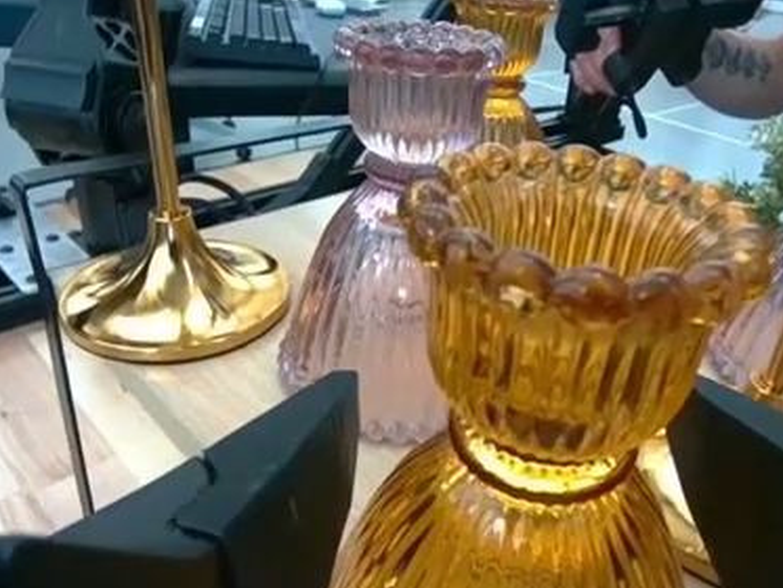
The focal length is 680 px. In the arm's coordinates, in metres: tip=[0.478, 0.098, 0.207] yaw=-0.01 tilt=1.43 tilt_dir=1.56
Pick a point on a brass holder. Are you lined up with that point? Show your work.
Brass holder: at (171, 303)
Spot straight below the gripper: (518, 399)
Error right in the picture ~ -0.094 m
Error up in the picture ~ 0.083 m
Picture right, in the arm's axes = (cos(yaw), sin(yaw)) = (cos(-0.01), sin(-0.01)) = (1.000, -0.010)
Picture up, in the arm's axes = (-sin(yaw), cos(yaw)) = (0.010, 1.000)
Move = error right * picture right + error up * picture up = -0.094 * (1.000, -0.010) + 0.083 * (0.010, 1.000) = (-0.093, 0.084) m
Target = tip + move = (0.478, 0.098) + (-0.093, 0.084) = (0.385, 0.182) m
Length of the move = sqrt((-0.093)**2 + 0.084**2) = 0.125 m
Lined up (within 0.02 m)? 0.125 >= 0.02, so no
